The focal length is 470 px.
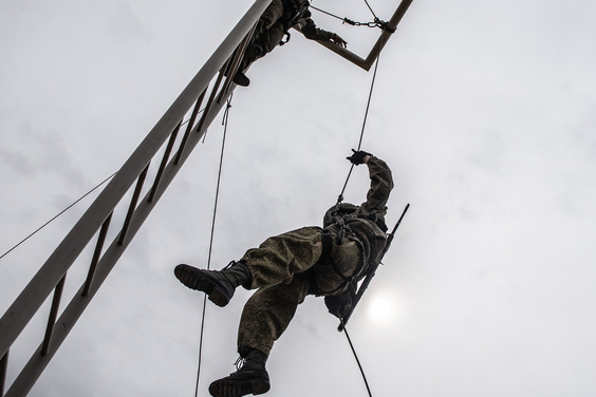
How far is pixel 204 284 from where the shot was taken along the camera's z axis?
9.26 feet

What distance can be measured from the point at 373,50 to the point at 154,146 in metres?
4.71

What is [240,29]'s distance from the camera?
315 centimetres

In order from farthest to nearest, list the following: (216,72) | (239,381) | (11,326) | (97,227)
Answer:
(239,381) > (216,72) > (97,227) > (11,326)

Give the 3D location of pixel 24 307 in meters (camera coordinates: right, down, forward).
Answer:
(-1.05, 0.42, 1.88)

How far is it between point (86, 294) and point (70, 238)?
34.9 inches

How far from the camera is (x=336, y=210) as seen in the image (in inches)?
212

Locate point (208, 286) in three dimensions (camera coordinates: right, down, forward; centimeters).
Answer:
(-52, 52, 283)

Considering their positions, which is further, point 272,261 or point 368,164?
point 368,164

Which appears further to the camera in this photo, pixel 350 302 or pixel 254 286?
pixel 350 302

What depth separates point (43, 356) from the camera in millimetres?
2612

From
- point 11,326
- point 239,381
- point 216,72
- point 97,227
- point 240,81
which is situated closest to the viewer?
point 11,326

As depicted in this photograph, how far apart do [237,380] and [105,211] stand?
5.66ft

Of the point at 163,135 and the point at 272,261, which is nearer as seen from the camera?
the point at 163,135

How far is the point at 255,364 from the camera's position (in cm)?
367

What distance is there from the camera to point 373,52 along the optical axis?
21.2 feet

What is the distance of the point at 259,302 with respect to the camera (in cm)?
426

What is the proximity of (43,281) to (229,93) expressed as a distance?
2.74m

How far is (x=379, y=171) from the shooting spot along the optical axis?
5403mm

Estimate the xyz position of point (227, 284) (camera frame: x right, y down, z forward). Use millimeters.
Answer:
(-426, 522, 2931)

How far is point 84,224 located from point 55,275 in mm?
248

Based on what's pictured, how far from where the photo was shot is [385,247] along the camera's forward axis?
5.29m

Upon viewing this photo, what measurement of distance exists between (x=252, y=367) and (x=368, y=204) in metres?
2.35
